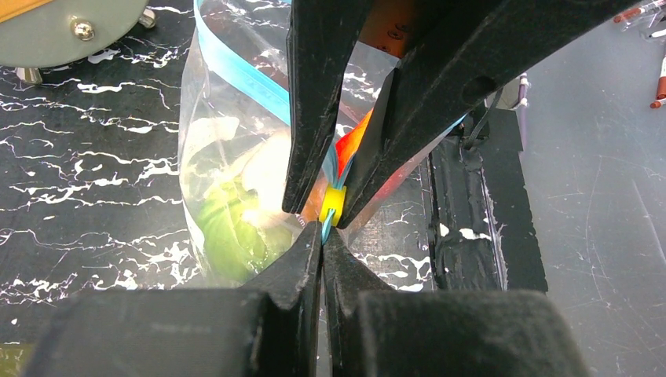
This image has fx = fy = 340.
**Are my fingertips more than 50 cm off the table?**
No

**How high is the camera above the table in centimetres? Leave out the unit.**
36.3

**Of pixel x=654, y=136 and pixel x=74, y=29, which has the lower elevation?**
pixel x=654, y=136

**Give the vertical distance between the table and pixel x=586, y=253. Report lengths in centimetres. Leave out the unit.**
0.0

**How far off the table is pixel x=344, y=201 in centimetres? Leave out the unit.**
23.7

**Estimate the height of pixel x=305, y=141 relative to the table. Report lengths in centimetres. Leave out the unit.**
26.7

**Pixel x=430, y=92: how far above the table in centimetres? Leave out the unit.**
29.0

